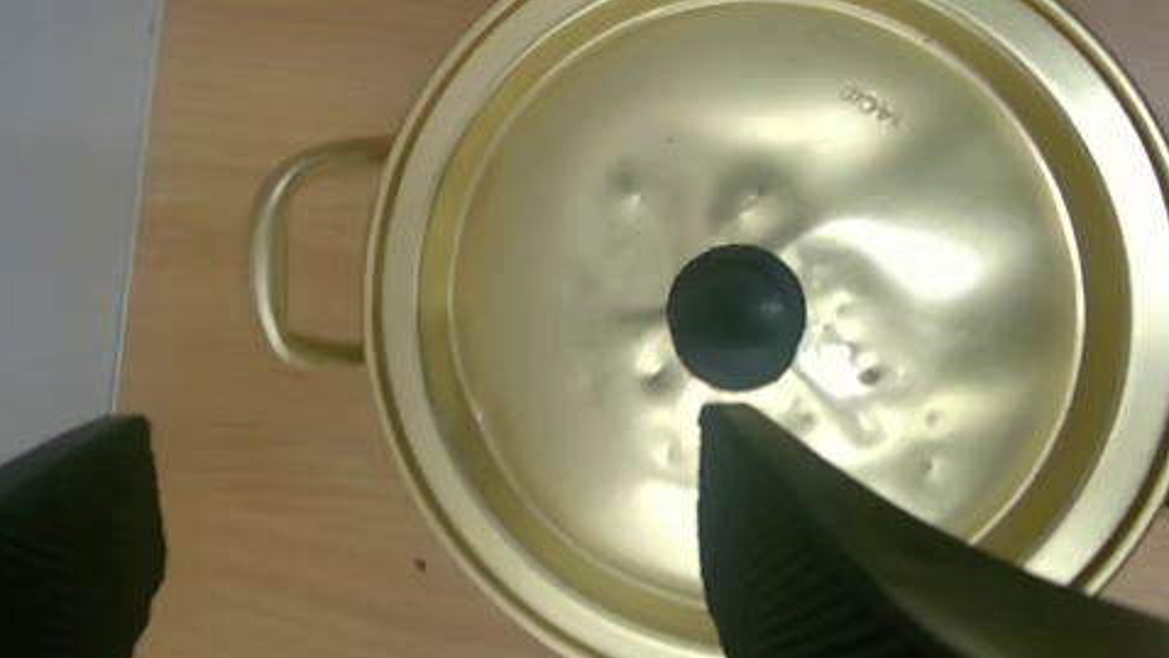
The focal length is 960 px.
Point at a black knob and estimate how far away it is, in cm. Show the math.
Pixel: (737, 316)
Opposite edges: (666, 319), (805, 319)
Apparent span = 805 - 666 = 139 px
Real span ≈ 2.7 cm
Distance = focal length * real span / apparent span = 960 * 2.7 / 139 = 18.6 cm
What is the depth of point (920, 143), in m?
0.192
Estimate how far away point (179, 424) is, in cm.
31.6
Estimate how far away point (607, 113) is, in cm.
20.7
